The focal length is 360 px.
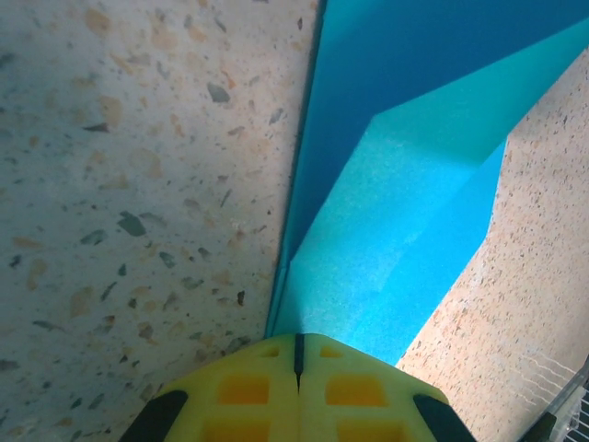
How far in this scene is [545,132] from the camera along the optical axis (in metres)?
0.154

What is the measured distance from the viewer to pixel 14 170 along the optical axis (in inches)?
1.88

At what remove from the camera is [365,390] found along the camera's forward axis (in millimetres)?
70

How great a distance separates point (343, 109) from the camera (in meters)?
0.074

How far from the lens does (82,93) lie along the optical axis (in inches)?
1.96

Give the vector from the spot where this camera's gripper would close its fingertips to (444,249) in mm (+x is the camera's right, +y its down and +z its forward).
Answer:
(52, -24, 33)

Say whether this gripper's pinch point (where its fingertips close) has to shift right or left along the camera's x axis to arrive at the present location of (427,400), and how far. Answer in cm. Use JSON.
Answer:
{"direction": "right", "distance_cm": 2.1}

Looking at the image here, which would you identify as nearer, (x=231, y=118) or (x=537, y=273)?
(x=231, y=118)

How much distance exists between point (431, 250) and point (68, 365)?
0.104 m

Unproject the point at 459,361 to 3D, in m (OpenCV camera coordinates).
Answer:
(0.082, 0.070, 0.177)

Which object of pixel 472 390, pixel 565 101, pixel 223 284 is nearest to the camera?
pixel 223 284

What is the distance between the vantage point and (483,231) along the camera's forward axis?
142 mm

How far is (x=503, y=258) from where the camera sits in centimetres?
17.0

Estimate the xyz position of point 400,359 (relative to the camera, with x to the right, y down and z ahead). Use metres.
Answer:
(0.041, 0.053, 0.136)

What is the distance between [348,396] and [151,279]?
44 mm

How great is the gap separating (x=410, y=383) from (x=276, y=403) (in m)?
0.025

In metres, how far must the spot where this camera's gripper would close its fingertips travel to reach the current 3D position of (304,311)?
0.012

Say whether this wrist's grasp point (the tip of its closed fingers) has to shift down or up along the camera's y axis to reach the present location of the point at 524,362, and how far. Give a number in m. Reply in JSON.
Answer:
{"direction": "down", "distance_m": 0.071}

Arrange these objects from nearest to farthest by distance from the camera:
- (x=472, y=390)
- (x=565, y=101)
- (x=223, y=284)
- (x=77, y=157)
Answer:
(x=77, y=157) → (x=223, y=284) → (x=565, y=101) → (x=472, y=390)

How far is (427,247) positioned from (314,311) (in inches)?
1.91

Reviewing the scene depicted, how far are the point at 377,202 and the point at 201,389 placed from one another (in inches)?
2.23

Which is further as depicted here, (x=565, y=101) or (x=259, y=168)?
(x=565, y=101)

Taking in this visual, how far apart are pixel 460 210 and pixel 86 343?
118mm

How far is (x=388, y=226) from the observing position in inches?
3.77

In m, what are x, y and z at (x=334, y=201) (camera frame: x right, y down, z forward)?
(0.009, -0.004, 0.081)

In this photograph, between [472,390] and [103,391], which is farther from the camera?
[472,390]

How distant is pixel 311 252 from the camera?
84mm
